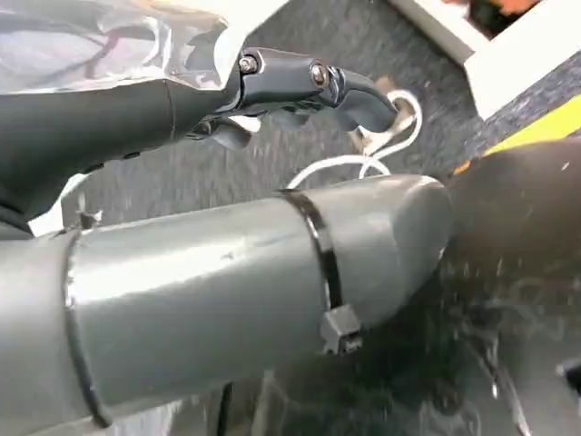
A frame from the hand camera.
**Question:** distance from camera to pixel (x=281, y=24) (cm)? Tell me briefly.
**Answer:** 90.2 centimeters.

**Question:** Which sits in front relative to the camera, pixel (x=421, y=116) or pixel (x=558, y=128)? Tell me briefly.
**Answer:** Pixel (x=558, y=128), it seems.

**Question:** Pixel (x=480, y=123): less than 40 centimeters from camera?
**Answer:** No.

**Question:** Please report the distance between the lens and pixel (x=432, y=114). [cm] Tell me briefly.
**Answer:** Depth: 65.7 centimeters.

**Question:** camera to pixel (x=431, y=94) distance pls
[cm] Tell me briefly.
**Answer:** About 66.3 centimeters from the camera.

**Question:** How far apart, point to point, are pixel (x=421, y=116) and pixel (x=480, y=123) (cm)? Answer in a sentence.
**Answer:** It's about 9.9 centimeters.

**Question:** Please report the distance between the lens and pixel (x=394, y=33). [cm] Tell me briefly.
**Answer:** 72.3 centimeters from the camera.

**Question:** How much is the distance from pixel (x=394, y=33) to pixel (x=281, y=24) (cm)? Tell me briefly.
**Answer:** Roughly 29.8 centimeters in a straight line.

